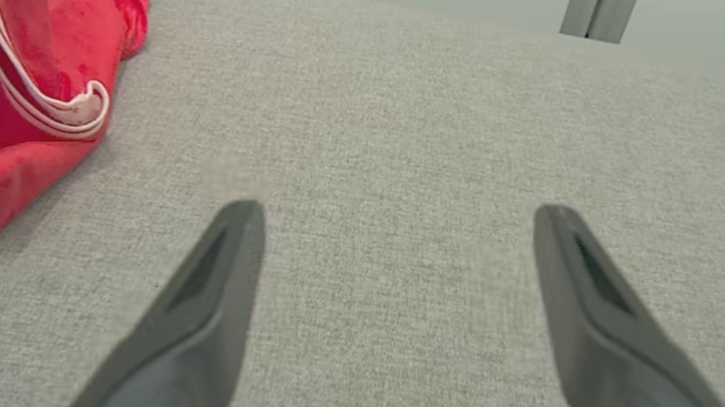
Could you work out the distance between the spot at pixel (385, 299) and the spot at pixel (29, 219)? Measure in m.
0.136
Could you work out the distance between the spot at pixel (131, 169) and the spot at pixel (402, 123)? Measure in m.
0.130
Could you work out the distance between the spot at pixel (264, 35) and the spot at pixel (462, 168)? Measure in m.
0.163
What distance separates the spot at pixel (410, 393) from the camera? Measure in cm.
21.8
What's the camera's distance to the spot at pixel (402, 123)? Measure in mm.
335
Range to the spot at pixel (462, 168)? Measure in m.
0.310
